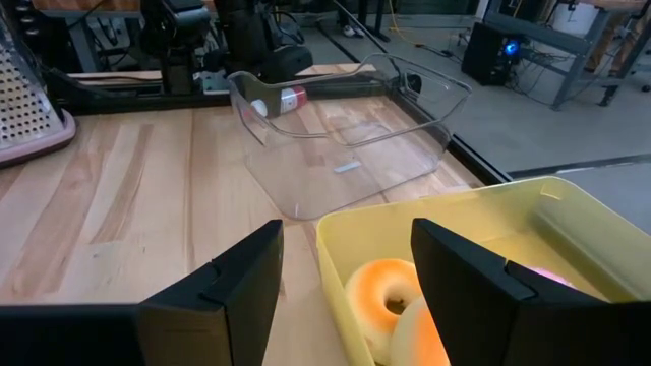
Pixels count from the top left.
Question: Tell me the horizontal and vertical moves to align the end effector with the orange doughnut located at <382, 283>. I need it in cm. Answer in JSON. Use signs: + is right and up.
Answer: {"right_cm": 3.4, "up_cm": -10.6}

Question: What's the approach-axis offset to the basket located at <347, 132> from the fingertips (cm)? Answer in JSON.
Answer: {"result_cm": 40.5}

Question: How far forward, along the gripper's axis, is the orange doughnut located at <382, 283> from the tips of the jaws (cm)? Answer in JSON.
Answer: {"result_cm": 11.3}

